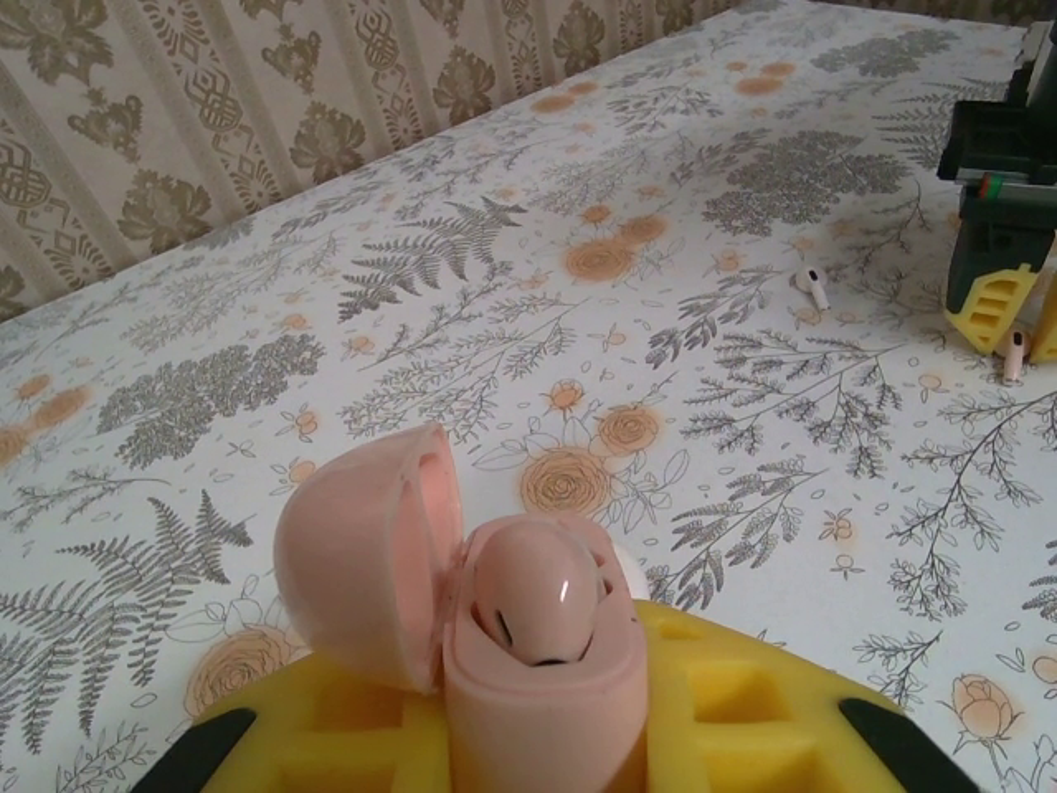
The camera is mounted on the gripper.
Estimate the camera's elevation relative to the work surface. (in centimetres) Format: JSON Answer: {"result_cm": 22.5}
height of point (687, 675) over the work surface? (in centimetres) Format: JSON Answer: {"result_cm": 15.5}
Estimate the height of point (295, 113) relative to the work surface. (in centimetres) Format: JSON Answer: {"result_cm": 5.5}
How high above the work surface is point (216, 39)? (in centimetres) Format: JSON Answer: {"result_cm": 12.1}
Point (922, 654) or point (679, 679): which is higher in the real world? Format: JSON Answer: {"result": "point (679, 679)"}
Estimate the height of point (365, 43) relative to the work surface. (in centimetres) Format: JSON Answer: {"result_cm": 8.5}
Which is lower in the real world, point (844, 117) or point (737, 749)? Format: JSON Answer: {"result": "point (844, 117)"}
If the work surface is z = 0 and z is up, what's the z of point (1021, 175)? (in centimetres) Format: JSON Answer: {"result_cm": 9.5}
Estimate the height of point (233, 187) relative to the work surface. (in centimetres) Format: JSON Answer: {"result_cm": 2.1}
